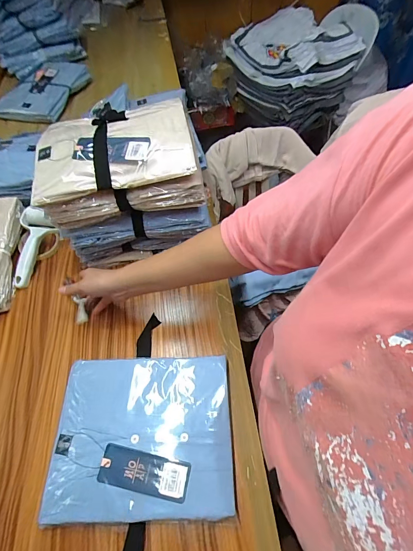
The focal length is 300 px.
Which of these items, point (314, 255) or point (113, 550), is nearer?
point (314, 255)

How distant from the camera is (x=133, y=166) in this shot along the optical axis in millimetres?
464

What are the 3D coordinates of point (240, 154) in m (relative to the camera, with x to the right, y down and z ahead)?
(0.113, -0.397, 0.995)

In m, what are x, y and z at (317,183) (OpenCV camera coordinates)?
(0.100, -0.083, 0.273)

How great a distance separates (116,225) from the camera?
0.534 m

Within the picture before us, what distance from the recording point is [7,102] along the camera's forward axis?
90.9cm

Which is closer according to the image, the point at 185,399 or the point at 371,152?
the point at 371,152

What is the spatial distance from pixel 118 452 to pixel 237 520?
17.8 centimetres

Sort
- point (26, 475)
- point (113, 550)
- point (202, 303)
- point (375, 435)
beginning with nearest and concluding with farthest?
point (375, 435) < point (113, 550) < point (26, 475) < point (202, 303)

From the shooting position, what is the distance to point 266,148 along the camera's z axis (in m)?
1.014

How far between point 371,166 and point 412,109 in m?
0.038

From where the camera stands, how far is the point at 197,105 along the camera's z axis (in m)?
1.700

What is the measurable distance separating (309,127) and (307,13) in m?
0.555

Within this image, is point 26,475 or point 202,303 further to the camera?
point 202,303

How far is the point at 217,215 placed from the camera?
1.050 meters

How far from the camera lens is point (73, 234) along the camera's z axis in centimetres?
52.6

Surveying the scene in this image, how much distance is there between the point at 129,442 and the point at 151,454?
1.34 inches

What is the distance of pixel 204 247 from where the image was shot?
0.414 m

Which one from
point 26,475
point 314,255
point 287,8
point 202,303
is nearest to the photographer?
point 314,255

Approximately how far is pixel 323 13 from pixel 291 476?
8.093ft

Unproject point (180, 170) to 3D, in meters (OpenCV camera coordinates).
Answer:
(-0.039, -0.158, 0.456)

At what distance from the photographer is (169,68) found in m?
1.061

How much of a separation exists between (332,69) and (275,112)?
31.2 centimetres
